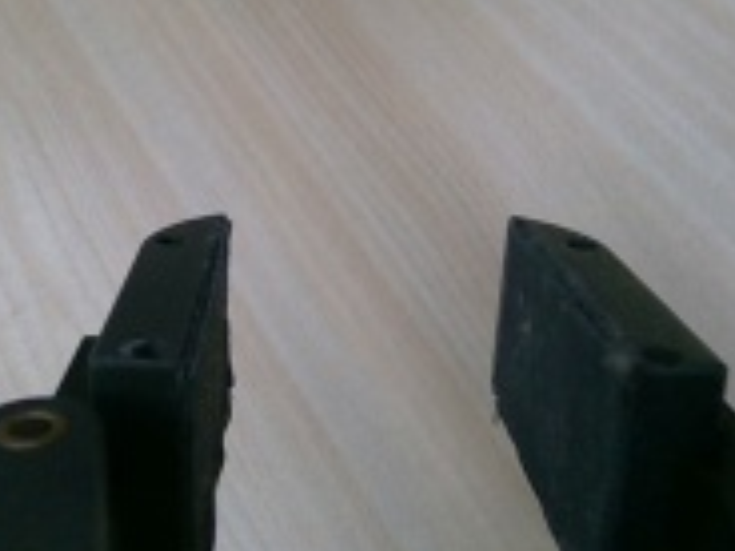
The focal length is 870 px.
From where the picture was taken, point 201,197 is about 19.5 cm away.
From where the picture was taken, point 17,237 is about 19.9 cm away.
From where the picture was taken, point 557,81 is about 18.9 cm away.
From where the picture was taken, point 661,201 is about 18.0 cm away.
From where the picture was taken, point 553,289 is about 8.9 cm away.
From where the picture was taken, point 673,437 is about 7.4 cm away.
